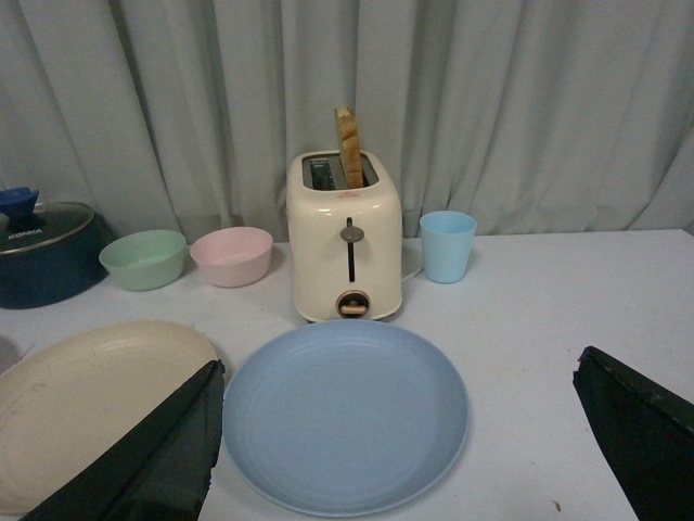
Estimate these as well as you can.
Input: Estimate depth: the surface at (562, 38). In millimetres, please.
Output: 563 mm
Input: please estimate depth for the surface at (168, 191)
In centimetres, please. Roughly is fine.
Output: 68 cm
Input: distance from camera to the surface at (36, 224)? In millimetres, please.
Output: 603 mm
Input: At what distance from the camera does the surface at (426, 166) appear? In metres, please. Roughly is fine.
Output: 0.66 m
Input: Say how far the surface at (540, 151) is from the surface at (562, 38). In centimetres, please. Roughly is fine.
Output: 15 cm
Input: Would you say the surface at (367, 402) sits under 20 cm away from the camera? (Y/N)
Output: N
